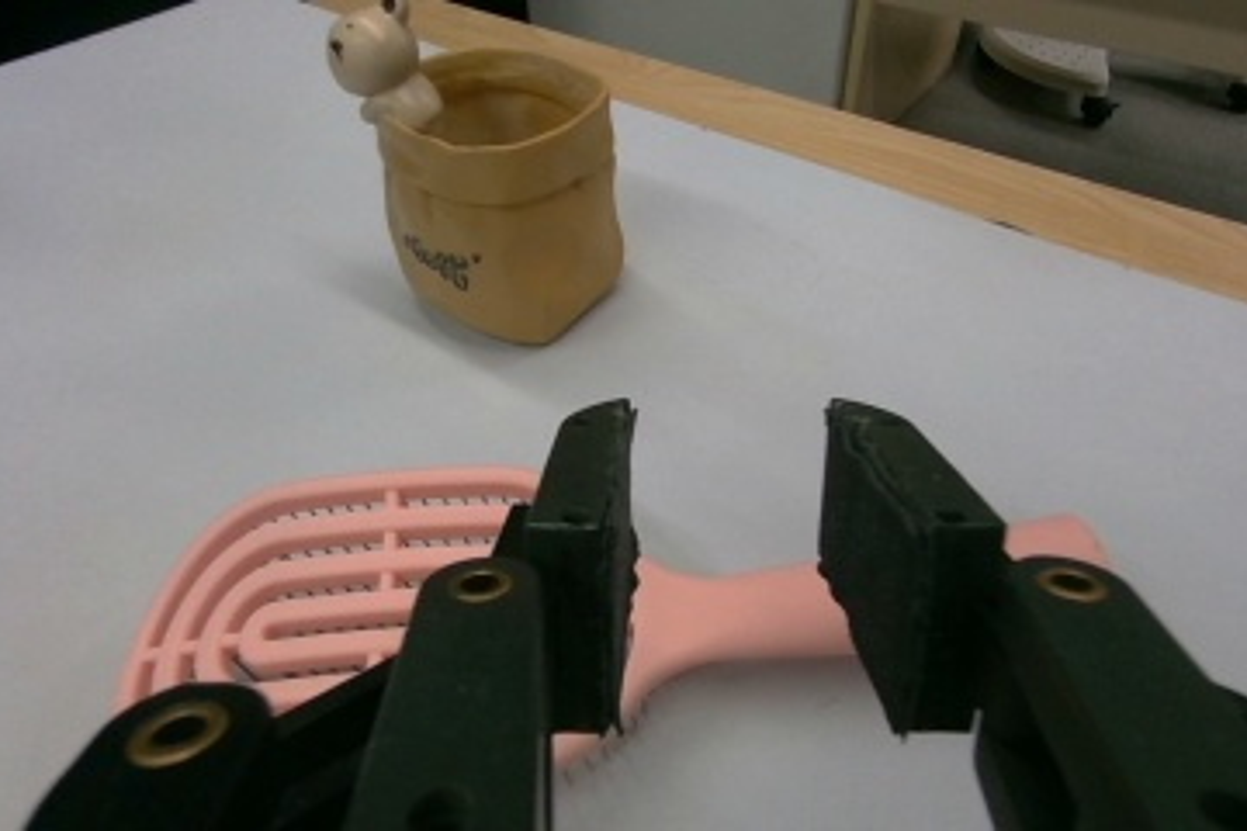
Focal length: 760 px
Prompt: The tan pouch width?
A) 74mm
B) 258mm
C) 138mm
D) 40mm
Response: A

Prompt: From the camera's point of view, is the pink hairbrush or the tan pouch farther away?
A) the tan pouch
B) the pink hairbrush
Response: A

